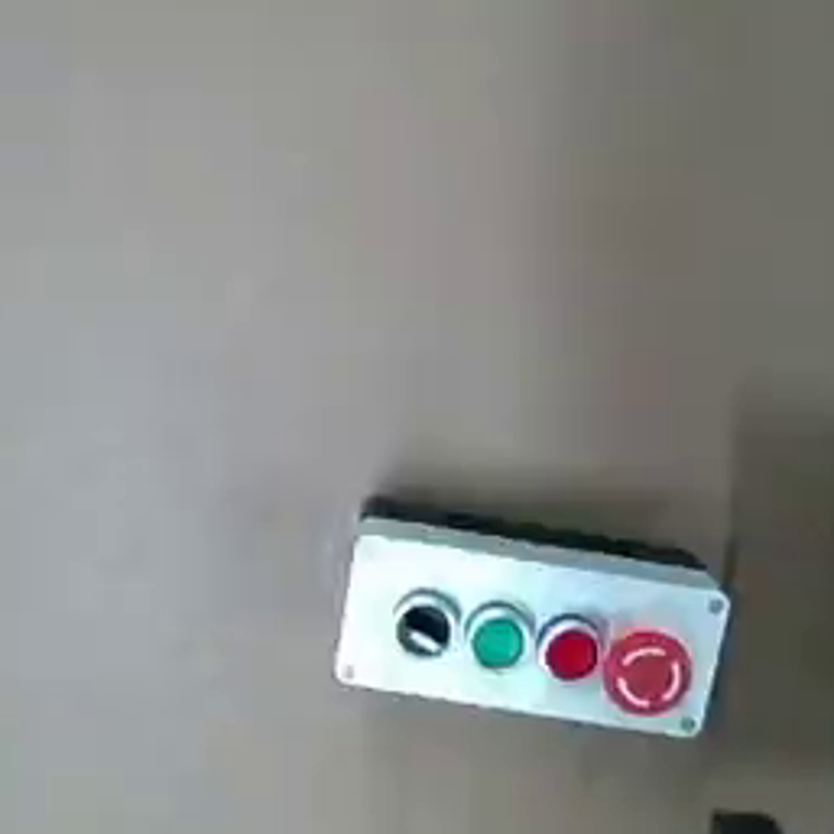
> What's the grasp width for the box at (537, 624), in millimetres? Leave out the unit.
83
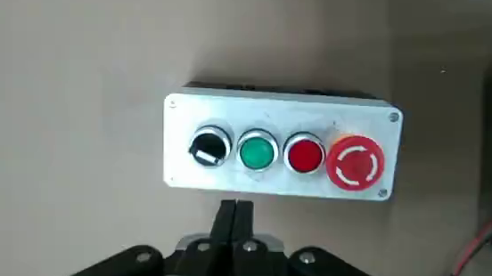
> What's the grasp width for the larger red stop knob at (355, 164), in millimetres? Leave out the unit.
39
